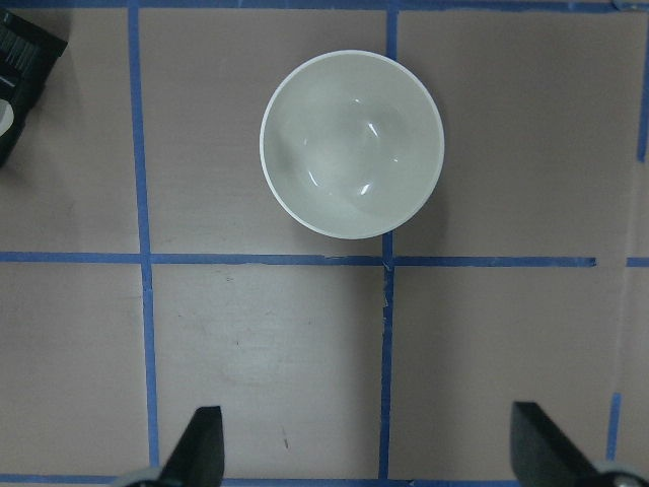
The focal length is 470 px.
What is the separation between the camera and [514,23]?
17.16 inches

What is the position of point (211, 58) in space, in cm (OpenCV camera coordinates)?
(-10.8, -17.5, 44.0)

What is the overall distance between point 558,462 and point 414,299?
0.361 metres

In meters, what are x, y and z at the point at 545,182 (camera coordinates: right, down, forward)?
(0.211, -0.061, 0.456)

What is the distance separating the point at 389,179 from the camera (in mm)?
442

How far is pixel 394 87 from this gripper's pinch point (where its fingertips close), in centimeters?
31.2

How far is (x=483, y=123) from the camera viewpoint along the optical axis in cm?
44.9

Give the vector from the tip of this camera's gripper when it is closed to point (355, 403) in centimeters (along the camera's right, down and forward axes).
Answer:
(1.7, 10.7, 33.0)

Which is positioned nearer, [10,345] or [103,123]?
[103,123]

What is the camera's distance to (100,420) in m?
0.492

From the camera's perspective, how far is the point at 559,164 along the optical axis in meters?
0.454

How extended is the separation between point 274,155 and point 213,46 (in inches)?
4.96

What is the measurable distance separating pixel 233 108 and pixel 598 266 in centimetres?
39.1

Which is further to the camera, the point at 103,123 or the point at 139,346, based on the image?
the point at 139,346

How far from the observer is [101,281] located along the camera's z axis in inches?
18.50

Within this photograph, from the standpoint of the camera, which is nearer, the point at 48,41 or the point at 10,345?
the point at 48,41

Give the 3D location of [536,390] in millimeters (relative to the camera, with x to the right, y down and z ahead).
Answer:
(218, 150, 488)

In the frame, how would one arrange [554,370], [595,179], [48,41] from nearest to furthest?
[48,41] → [595,179] → [554,370]

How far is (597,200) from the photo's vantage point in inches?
18.06

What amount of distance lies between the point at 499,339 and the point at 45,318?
1.516 ft

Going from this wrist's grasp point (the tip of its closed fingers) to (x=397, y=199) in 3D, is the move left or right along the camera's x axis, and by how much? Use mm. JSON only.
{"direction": "right", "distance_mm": 50}

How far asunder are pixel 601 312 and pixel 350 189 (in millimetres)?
284

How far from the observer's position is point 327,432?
49.5cm

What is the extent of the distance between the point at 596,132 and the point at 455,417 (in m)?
0.317

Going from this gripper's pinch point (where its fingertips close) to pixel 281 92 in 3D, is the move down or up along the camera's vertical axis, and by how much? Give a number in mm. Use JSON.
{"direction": "up", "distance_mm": 181}

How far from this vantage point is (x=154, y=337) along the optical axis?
0.479m

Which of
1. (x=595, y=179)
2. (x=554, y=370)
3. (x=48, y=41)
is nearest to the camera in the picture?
(x=48, y=41)
